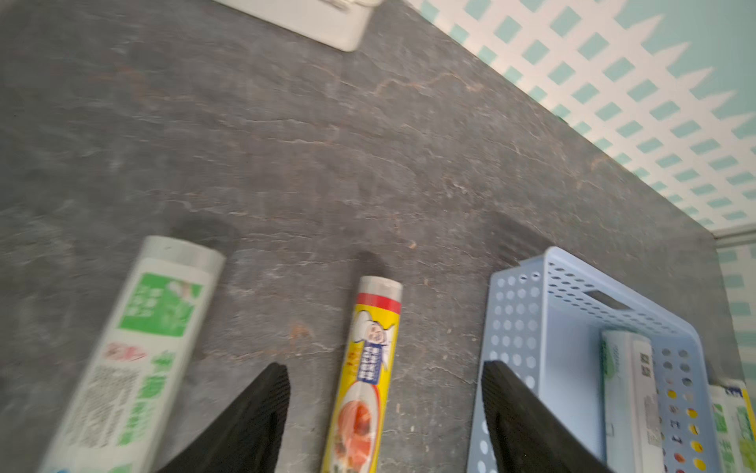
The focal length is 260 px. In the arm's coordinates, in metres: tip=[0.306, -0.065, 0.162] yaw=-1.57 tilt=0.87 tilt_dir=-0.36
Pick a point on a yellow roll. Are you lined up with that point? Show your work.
Yellow roll: pixel (368, 369)
Where the gripper would land, going straight down: (312, 349)
Offset right in the image ~ 0.039 m
Offset up in the image ~ -0.012 m
Image right, in the arm's axes = (cos(yaw), sin(yaw)) = (cos(-1.57), sin(-1.57)) = (0.001, -1.000)
Image up, in the arm's axes = (-sin(yaw), cos(yaw)) = (1.000, 0.001)
Move = offset right * image right + offset up * image up = 0.039 * (0.001, -1.000) + (-0.012) * (1.000, 0.001) = (-0.012, -0.039) m
Goal = tip + move = (0.306, -0.065) + (-0.012, -0.039) = (0.294, -0.104) m
Length of the move = sqrt((-0.012)**2 + (-0.039)**2) = 0.041 m
Lined up (within 0.02 m)? 0.041 >= 0.02, so no
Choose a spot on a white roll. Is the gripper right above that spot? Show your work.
White roll: pixel (134, 347)
Where the gripper would land, going straight down: (312, 349)
Offset right in the image ~ -0.108 m
Offset up in the image ~ 0.007 m
Image right, in the arm's axes = (cos(yaw), sin(yaw)) = (cos(-1.57), sin(-1.57)) = (0.001, -1.000)
Image up, in the arm's axes = (-sin(yaw), cos(yaw)) = (1.000, 0.001)
Move = offset right * image right + offset up * image up = -0.108 * (0.001, -1.000) + 0.007 * (1.000, 0.001) = (0.007, 0.108) m
Goal = tip + move = (0.306, -0.065) + (0.007, 0.108) = (0.313, 0.043) m
Length of the move = sqrt(0.007**2 + 0.108**2) = 0.108 m
Lined up (within 0.02 m)? 0.108 >= 0.02, so no
